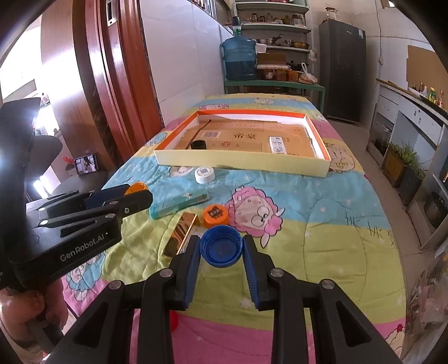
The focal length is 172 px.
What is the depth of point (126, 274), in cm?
15.8
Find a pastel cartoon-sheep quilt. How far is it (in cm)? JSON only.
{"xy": [321, 224], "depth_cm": 18.1}
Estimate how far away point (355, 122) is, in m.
1.781
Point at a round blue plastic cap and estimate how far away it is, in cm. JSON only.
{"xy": [221, 246], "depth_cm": 12.0}
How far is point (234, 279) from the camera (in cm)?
14.9
